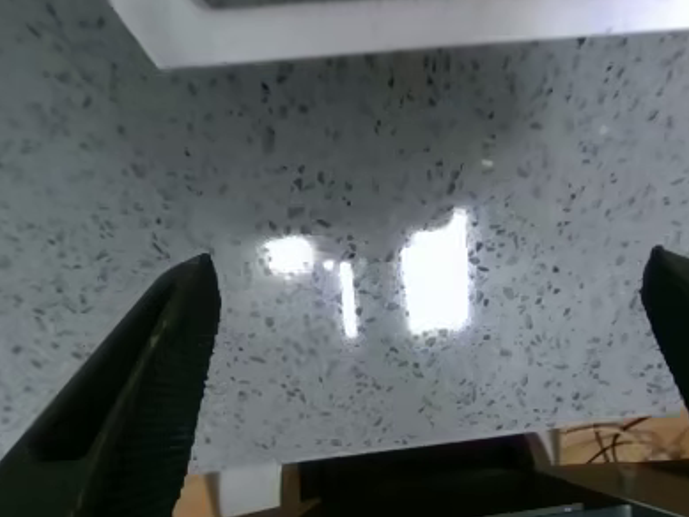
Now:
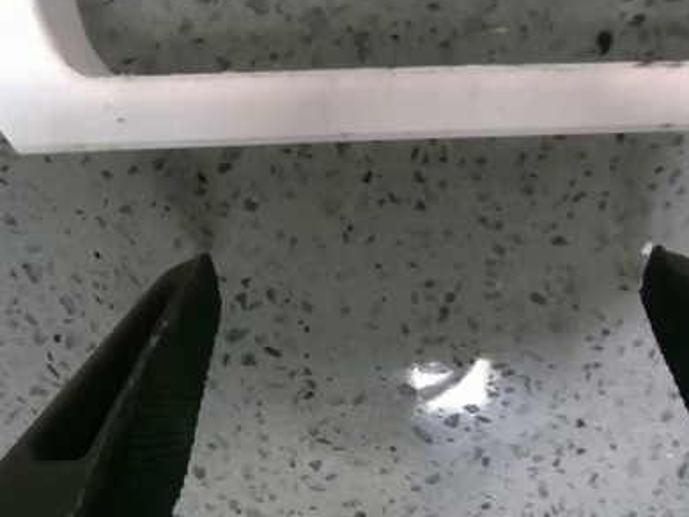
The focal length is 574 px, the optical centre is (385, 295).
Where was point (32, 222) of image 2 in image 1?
[136, 129]
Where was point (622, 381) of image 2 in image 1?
[586, 235]
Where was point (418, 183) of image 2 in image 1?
[429, 85]
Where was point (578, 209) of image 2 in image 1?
[550, 100]
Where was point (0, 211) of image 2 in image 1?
[112, 122]
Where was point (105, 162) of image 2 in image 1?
[191, 78]
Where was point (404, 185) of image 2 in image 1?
[419, 87]
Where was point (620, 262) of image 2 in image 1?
[583, 142]
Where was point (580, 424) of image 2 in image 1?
[555, 269]
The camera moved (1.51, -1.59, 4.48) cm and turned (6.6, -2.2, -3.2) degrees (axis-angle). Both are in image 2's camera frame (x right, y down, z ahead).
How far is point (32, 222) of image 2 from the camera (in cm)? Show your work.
Match in image 1: (136, 129)
Lens distortion: small
Without the rotation = (136, 129) rotated by (-6.6, 2.2, 3.2) degrees = (175, 188)
Shift in x = 175 - 32 = 143 px
Pixels from centre = 175 - 385 = -210 px
Depth = (focal length × move right - pixels from centre × move ahead) / shift = (574 × 1.51 - (-210) × 4.48) / 143 = (866.74 - (-940.8)) / 143 = 1807.54 / 143 = 12.6 cm
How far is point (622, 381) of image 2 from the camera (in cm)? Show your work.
Match in image 1: (586, 235)
Lens distortion: small
Without the rotation = (586, 235) rotated by (-6.6, 2.2, 3.2) degrees = (611, 313)
Shift in y = 313 - 381 = -68 px
Pixels from centre = 313 - 295 = 18 px
Depth = (focal length × move down - pixels from centre × move ahead) / shift = (574 × (-1.59) - 18 × 4.48) / (-68) = (-912.66 - 80.64) / (-68) = -993.3 / (-68) = 14.6 cm
